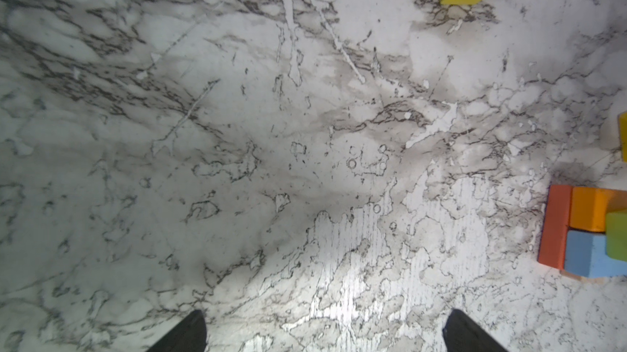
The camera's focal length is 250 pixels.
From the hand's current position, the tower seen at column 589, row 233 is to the right.
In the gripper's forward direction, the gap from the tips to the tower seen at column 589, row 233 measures 8 cm.
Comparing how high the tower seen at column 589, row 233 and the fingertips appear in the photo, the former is higher.
